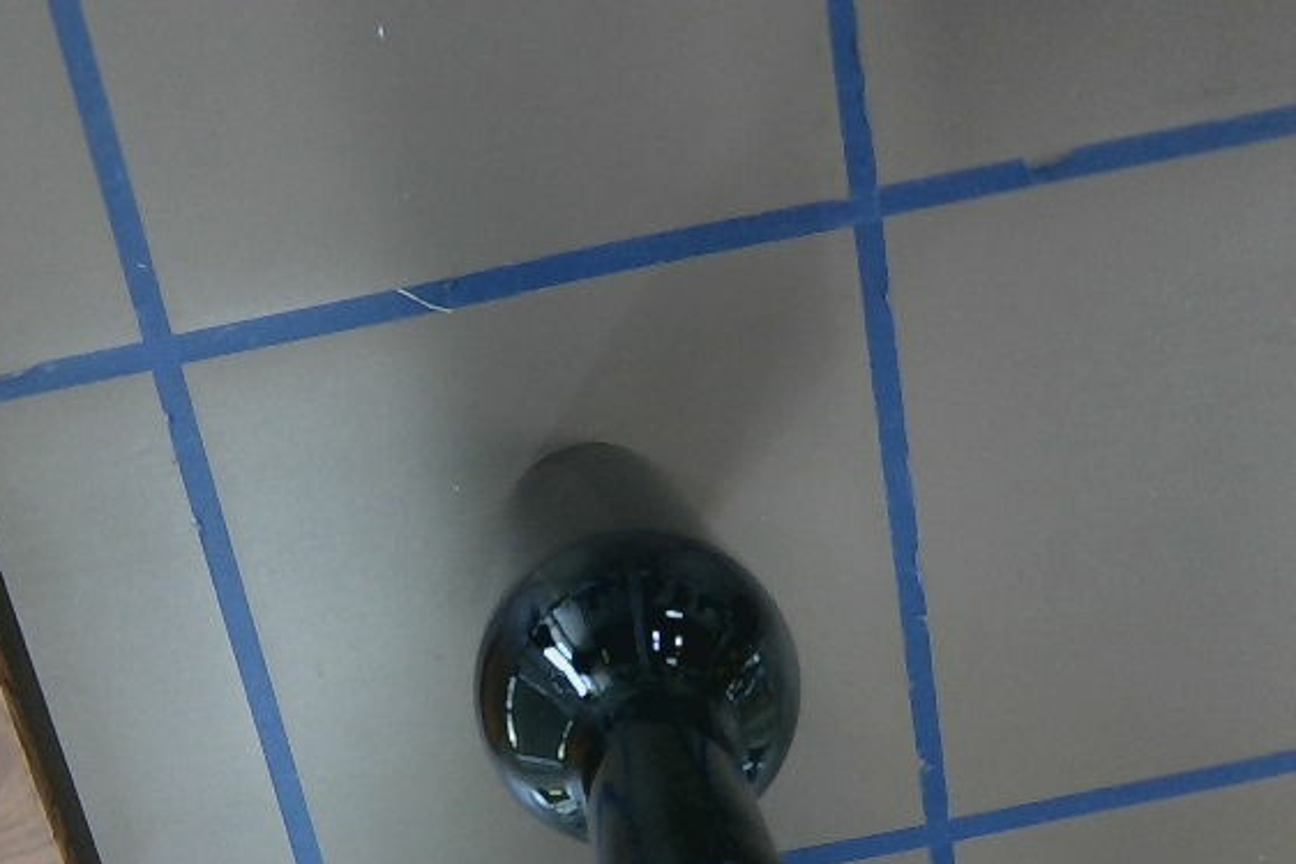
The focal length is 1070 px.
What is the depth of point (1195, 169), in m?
0.359
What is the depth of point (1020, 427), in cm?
37.9
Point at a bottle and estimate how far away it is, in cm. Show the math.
Location: (637, 669)
Edges: (499, 768), (786, 746)
Size in the image = sqrt((786 - 499)**2 + (768 - 746)**2) = 288 px
True size ~ 6.2 cm
Distance = focal length * true size / size in the image = 1070 * 6.2 / 288 = 23.0 cm
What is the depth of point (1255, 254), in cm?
36.6
